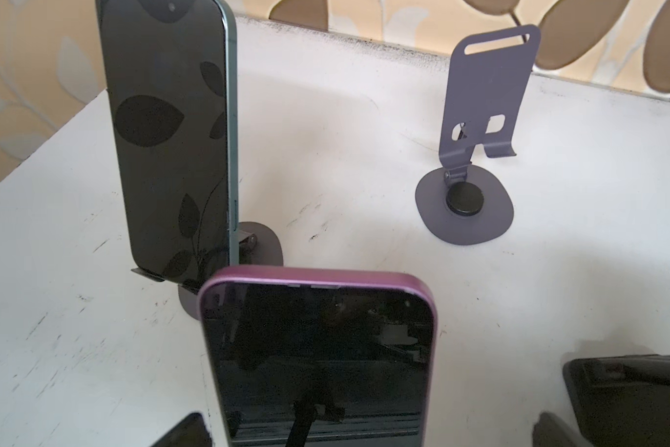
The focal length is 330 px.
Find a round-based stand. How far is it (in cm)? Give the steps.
Position in the image: (465, 212)
Opposite edges: (420, 215), (507, 193)
Span in the image = sqrt((507 - 420)^2 + (215 - 193)^2) = 90 px
Physical span: about 8.2 cm
Depth = focal length * physical span / span in the image = 330 * 8.2 / 90 = 30.1 cm
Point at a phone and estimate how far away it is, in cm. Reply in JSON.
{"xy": [166, 28], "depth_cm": 15.2}
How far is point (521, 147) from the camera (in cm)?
32.7
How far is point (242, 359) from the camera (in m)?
0.10
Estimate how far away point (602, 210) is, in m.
0.29
